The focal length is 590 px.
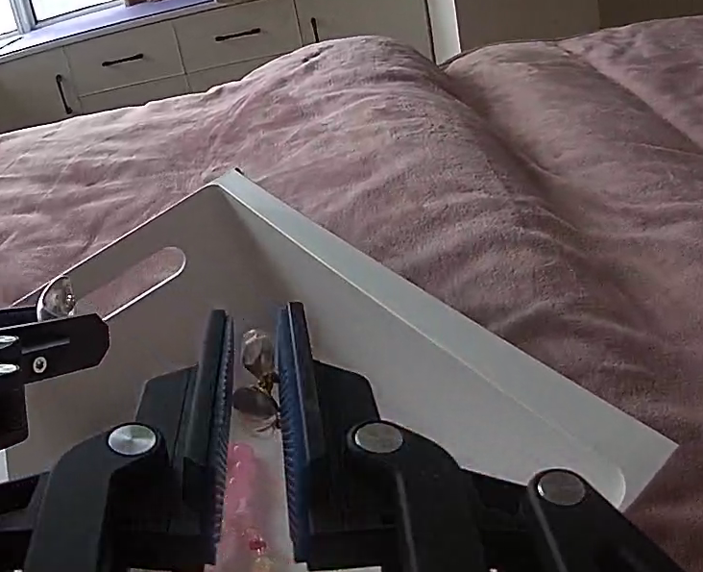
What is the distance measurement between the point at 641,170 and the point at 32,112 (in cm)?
174.2

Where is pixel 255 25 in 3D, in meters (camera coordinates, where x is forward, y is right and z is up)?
(1.522, -0.258, 0.725)

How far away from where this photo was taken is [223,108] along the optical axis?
2.278 ft

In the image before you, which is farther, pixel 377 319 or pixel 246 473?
pixel 246 473

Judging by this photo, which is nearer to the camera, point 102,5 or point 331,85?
point 331,85

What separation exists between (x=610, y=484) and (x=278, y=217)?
0.20 metres

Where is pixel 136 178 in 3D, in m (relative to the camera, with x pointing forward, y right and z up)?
(0.602, -0.232, 0.113)

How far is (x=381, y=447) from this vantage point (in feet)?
0.28

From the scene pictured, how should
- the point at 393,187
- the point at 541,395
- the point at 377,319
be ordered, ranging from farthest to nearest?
the point at 393,187, the point at 377,319, the point at 541,395

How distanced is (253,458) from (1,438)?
0.20 m

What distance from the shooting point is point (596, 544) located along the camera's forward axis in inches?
2.61

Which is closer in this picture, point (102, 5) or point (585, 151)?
point (585, 151)

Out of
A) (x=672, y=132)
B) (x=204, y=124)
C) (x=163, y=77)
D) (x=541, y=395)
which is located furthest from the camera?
(x=163, y=77)

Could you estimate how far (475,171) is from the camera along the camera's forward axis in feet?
1.34

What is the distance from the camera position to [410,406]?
0.25 meters

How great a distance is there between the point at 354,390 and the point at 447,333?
0.09 metres

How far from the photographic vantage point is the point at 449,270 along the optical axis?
33.5cm

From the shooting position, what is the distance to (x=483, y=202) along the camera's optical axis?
14.86 inches

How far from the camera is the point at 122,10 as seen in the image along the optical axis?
5.758 feet

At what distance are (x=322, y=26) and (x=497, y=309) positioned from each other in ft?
4.75

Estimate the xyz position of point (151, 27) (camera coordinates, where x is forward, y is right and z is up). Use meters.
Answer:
(1.498, -0.565, 0.731)

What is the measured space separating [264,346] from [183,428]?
0.872 feet

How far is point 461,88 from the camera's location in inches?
27.26
